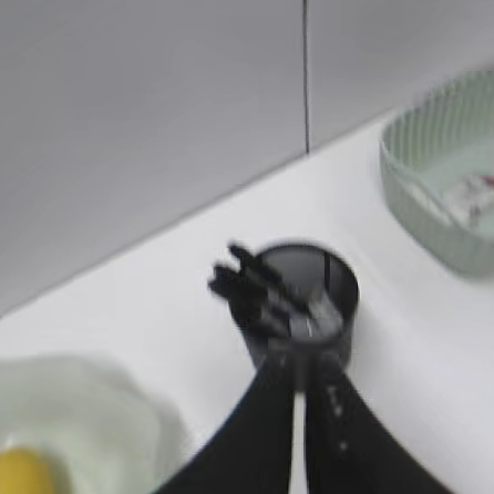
Give me the side offset to the pen holder @ (311, 268), measured from the fingertips. I need it in cm. Answer: right 1.3 cm
how far do the fingers have to go forward to get to the pen holder @ (311, 268)
I need it in cm. Answer: 23.6 cm
